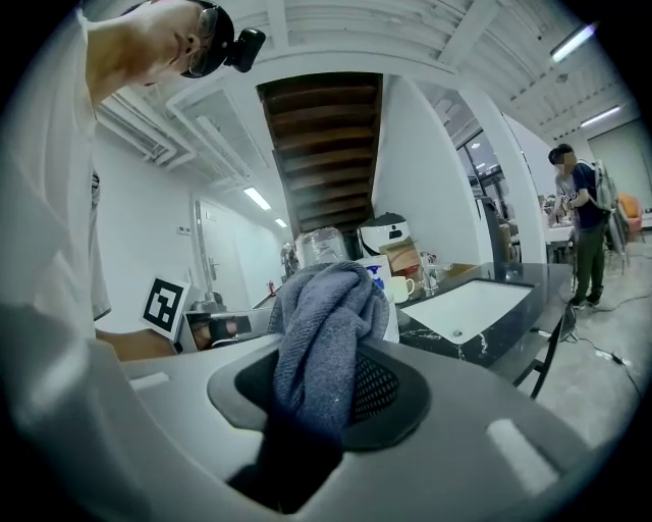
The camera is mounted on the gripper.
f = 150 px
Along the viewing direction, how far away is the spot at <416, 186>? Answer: 4.5 feet
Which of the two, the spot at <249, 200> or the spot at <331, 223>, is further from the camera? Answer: The spot at <249, 200>
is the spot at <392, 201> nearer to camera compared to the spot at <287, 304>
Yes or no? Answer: No
